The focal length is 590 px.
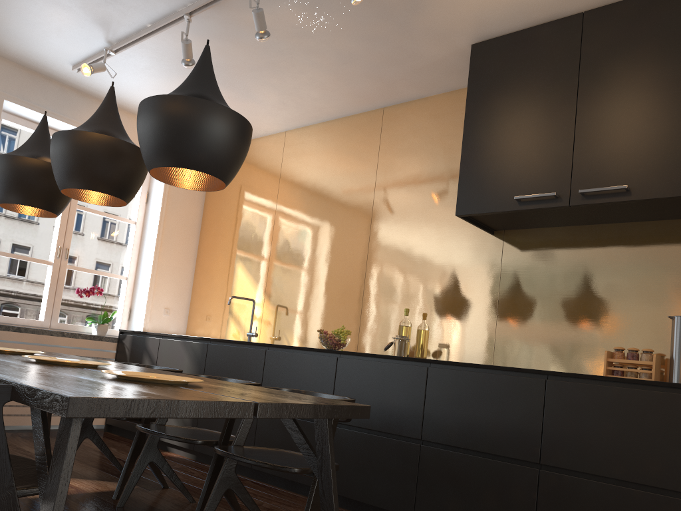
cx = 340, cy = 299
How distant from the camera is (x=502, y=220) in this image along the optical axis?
348 cm

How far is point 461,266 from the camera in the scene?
3858mm

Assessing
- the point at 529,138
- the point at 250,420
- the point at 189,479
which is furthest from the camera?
the point at 189,479

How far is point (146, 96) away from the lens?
15.8 ft

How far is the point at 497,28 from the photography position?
11.0 ft

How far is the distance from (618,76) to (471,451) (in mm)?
1992

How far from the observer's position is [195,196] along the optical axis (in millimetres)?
5759

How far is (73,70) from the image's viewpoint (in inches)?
173

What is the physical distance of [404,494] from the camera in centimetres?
307

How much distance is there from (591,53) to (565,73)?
15 centimetres

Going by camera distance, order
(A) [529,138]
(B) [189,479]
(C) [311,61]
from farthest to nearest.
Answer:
(C) [311,61], (B) [189,479], (A) [529,138]

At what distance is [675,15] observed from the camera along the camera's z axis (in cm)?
279

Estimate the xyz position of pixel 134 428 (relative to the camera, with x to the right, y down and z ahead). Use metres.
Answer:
(-1.67, 1.04, 4.76)

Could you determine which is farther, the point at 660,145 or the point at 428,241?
the point at 428,241

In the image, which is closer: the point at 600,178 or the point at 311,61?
the point at 600,178

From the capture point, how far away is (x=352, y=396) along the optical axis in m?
3.38

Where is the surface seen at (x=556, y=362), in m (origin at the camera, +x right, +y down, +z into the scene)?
(1.24, 0.36, 3.37)

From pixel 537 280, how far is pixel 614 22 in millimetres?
1410

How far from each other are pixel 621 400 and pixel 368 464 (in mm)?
1370

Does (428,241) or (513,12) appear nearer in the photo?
(513,12)

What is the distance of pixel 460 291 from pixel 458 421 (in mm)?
1135

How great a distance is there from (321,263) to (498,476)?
2.39 m

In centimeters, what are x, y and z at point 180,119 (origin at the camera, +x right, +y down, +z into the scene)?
(-53, -60, 196)
